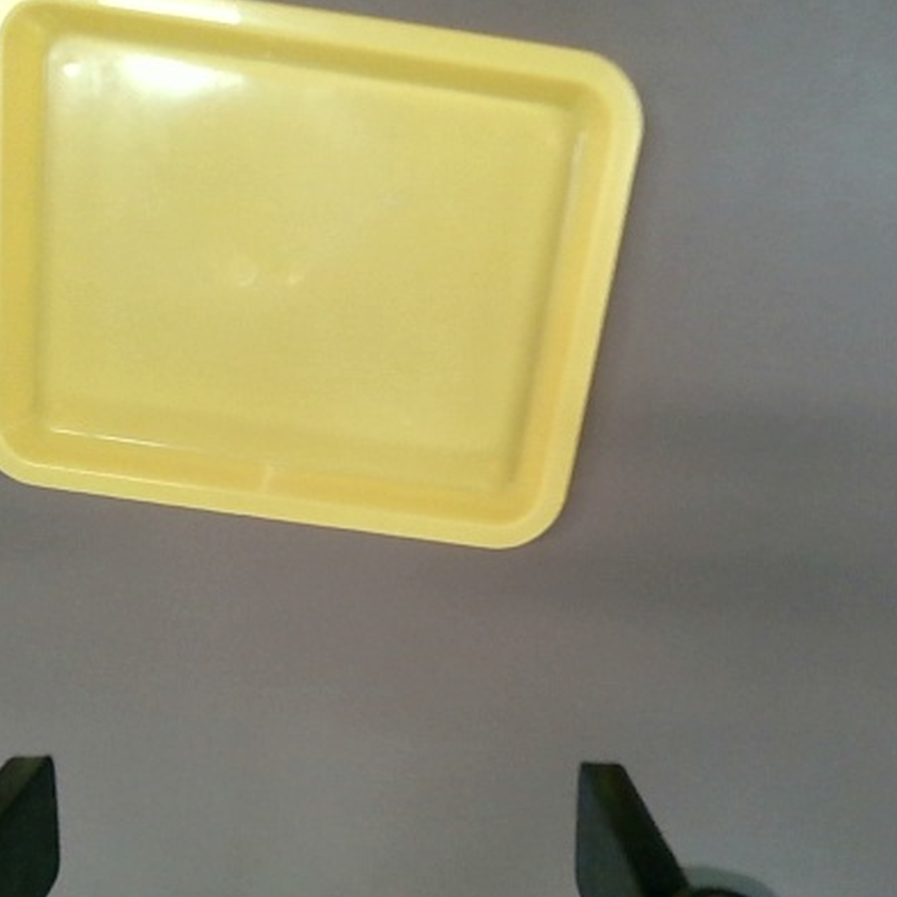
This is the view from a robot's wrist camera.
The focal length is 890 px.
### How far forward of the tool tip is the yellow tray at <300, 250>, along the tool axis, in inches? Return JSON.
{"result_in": 13.5}

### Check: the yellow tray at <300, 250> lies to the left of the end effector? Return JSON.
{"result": true}

